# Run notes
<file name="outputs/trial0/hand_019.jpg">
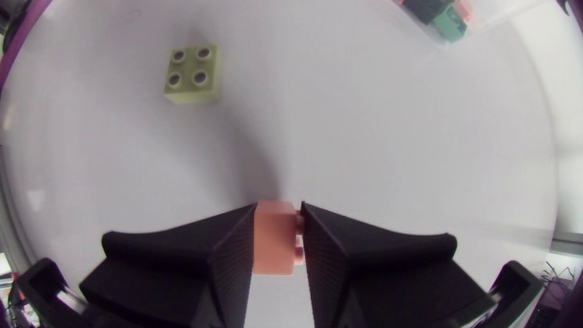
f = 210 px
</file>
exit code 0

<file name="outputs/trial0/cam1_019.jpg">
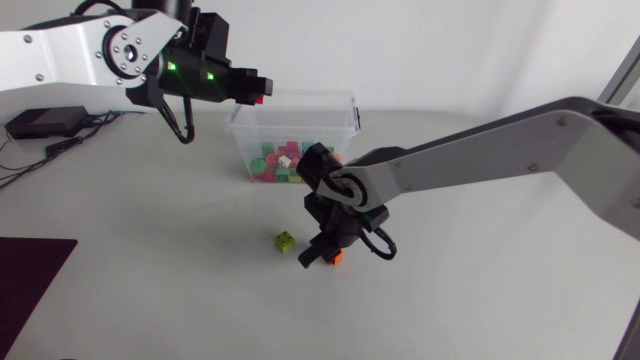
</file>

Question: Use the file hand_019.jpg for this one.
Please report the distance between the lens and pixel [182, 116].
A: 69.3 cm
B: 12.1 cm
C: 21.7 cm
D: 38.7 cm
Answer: B: 12.1 cm

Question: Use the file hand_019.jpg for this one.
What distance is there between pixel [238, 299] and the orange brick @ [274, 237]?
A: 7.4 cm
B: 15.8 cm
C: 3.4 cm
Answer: C: 3.4 cm

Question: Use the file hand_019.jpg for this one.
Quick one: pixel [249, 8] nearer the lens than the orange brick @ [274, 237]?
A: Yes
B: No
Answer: B: No

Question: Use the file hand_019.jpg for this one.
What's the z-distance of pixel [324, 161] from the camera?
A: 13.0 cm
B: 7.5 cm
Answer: A: 13.0 cm

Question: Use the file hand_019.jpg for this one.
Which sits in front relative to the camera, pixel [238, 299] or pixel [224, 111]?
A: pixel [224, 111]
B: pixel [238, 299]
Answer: B: pixel [238, 299]

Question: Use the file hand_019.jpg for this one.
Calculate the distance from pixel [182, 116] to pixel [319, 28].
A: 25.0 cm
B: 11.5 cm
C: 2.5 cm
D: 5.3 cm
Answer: B: 11.5 cm

